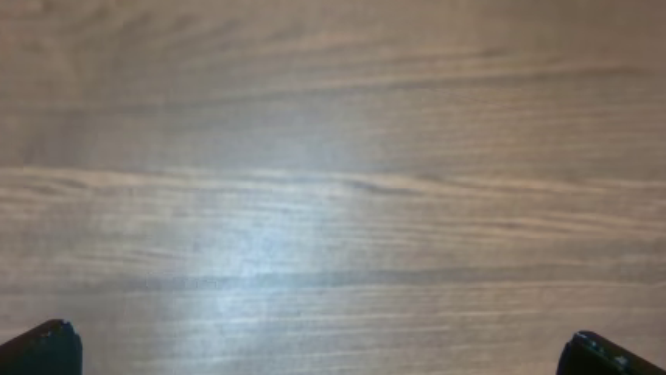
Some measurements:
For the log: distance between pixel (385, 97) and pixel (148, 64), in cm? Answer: approx. 18.0 cm
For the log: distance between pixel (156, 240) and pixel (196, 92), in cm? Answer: approx. 10.8 cm
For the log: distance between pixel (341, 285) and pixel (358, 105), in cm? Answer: approx. 14.0 cm
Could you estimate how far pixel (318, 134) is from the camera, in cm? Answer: approx. 37.9 cm
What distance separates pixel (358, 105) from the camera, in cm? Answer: approx. 39.6 cm
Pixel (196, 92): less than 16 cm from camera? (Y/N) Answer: N
